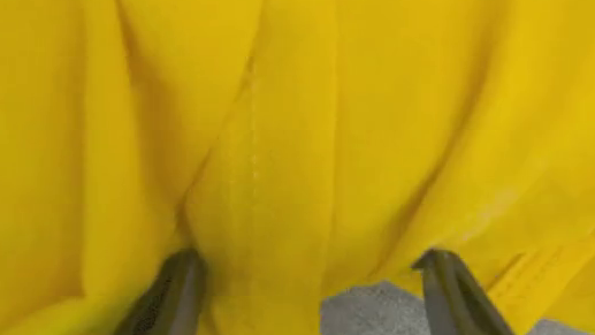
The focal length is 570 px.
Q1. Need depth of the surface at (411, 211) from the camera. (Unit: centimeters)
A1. About 10.8 cm.

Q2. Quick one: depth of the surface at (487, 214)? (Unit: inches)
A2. About 4.3 in.

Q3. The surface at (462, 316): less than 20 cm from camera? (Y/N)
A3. Y.

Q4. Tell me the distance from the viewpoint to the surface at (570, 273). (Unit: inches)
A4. About 4.9 in.

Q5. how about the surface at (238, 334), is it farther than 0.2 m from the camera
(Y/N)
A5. N.

